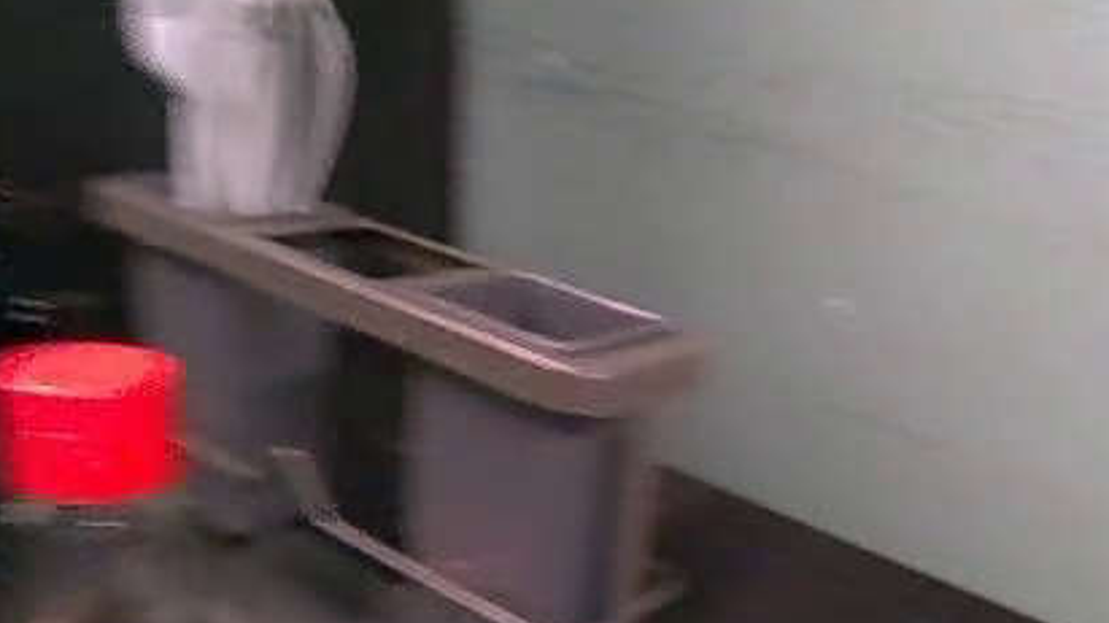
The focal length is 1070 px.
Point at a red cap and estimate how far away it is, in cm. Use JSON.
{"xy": [84, 419], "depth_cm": 19.0}
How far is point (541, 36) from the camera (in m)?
0.95
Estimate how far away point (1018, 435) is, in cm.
81.3
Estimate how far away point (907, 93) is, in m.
0.78
